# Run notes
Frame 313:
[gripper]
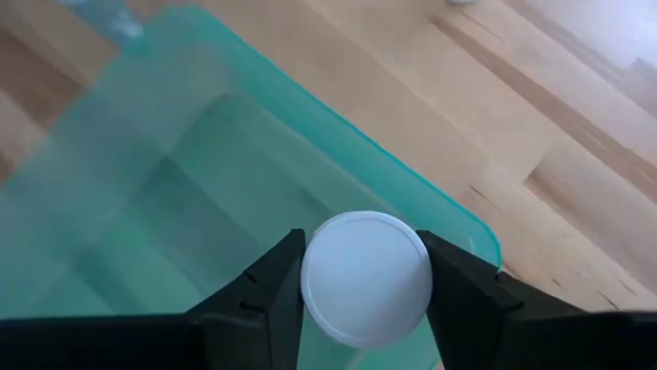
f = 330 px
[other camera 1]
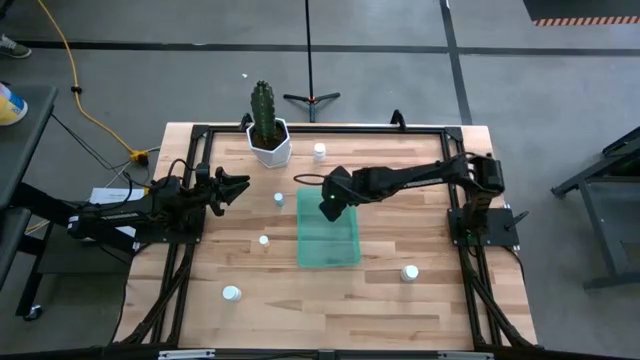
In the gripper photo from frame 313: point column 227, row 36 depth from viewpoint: 221 millimeters
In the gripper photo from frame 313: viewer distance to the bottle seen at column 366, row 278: 86 millimeters
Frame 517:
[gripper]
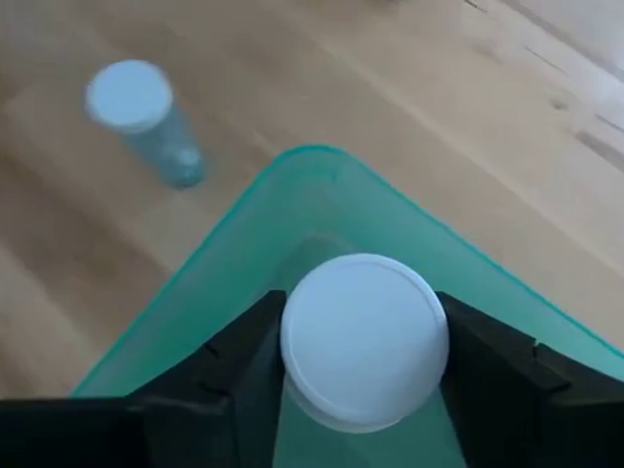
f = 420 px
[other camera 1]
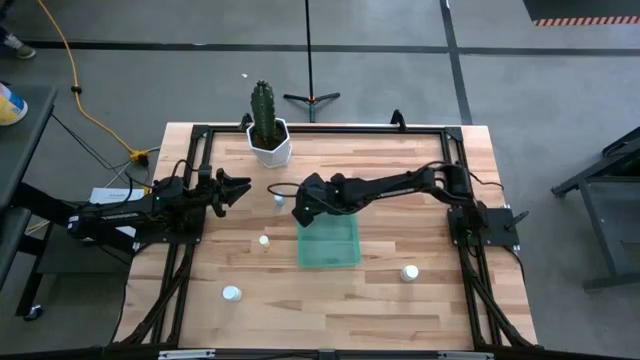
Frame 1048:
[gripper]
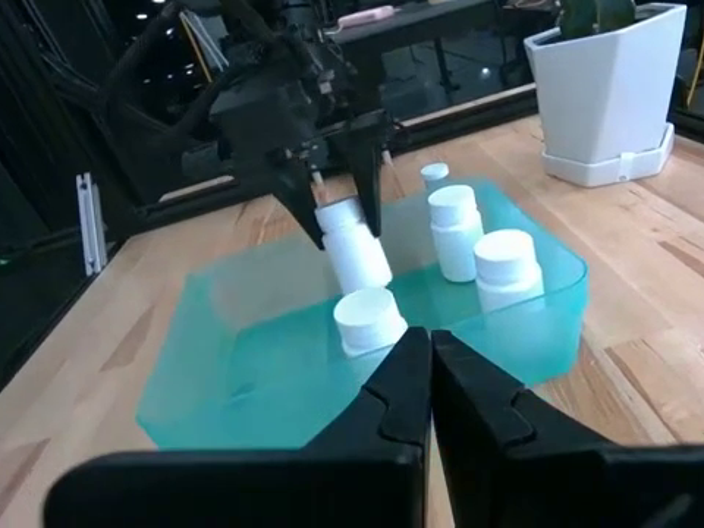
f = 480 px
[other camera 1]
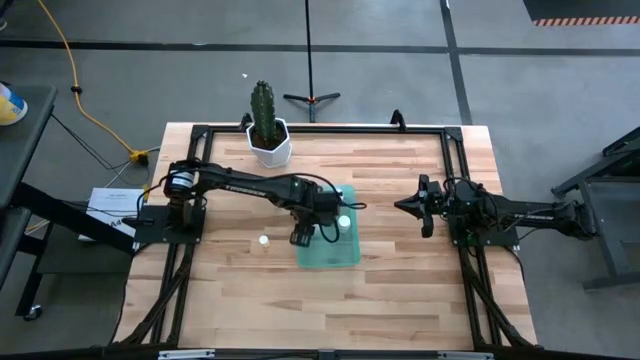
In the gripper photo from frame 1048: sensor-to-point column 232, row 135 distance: 275 millimeters
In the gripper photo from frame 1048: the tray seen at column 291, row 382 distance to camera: 251 millimeters
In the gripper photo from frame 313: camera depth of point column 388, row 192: 203 millimeters
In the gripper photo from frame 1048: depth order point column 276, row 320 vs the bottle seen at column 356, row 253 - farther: Point column 276, row 320
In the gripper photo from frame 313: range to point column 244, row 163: 207 millimeters
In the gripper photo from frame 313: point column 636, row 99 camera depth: 208 millimeters
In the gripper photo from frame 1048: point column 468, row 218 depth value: 364 millimeters
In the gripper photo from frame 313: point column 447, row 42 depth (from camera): 217 millimeters
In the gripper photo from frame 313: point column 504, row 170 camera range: 204 millimeters
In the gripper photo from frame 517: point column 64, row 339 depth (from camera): 188 millimeters
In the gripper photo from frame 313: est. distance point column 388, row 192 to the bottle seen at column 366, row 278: 121 millimeters
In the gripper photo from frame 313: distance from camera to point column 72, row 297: 197 millimeters
